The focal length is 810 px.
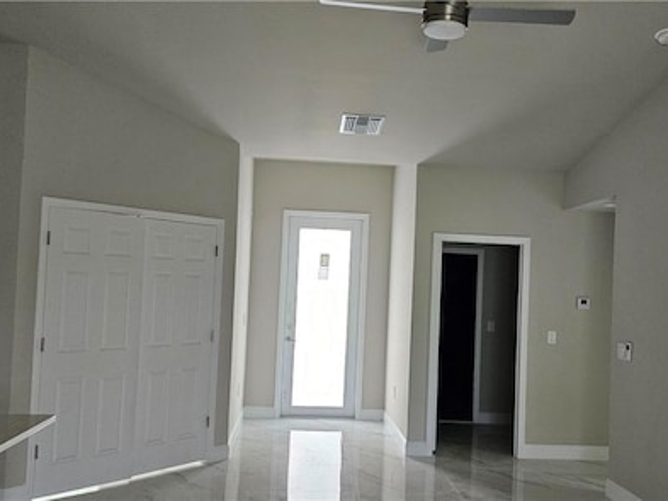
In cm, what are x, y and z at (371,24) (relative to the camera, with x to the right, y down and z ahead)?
(20, -120, 430)

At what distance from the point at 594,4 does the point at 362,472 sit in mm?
3701

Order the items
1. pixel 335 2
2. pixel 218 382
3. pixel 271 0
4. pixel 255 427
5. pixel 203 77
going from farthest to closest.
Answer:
pixel 255 427, pixel 218 382, pixel 203 77, pixel 271 0, pixel 335 2

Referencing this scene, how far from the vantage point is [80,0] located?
4.15 m

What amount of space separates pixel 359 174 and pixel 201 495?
13.3 feet

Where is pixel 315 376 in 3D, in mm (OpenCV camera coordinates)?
(-191, 1304, 8427)

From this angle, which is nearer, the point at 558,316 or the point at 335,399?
the point at 558,316

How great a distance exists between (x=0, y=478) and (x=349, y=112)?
316cm

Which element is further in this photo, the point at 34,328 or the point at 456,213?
the point at 456,213

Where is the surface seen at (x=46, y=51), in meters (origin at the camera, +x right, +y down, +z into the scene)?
(-1.66, -1.15, 4.79)

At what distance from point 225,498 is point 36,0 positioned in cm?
313

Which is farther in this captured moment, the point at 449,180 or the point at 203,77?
the point at 449,180

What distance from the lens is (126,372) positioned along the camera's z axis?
549cm

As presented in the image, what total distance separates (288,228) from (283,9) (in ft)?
14.1

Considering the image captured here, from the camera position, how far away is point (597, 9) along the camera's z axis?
13.2 feet

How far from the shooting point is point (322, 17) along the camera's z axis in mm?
4239

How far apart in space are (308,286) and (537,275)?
2.62 m

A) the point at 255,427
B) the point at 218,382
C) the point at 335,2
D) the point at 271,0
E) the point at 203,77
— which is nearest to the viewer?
the point at 335,2

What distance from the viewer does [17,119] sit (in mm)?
4684

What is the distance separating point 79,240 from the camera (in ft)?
16.6

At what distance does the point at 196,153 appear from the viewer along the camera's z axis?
20.0 ft

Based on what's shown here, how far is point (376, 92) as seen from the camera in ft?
17.3

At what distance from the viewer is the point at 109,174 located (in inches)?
210
